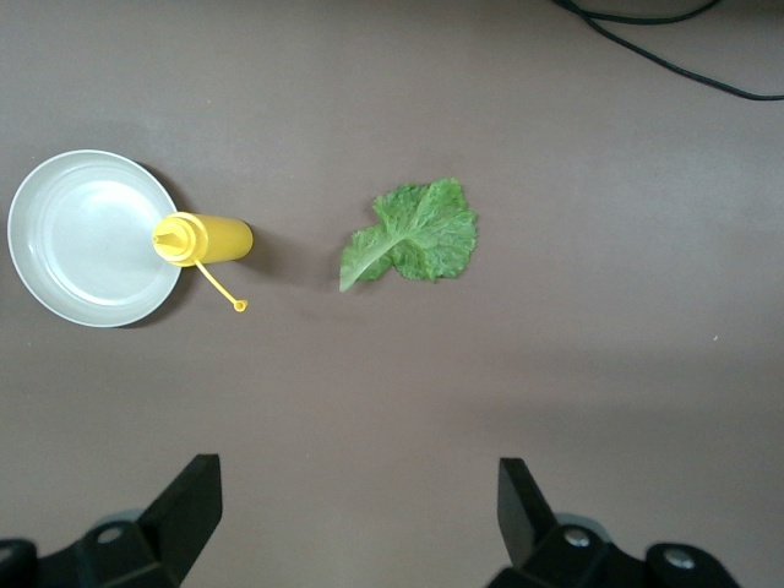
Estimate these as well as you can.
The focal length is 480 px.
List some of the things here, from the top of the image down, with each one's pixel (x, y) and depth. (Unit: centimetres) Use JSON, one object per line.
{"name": "white plate", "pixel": [81, 224], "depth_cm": 54.4}
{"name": "green lettuce leaf", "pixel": [424, 232], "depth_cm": 52.9}
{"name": "yellow squeeze bottle", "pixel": [183, 239], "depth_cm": 39.9}

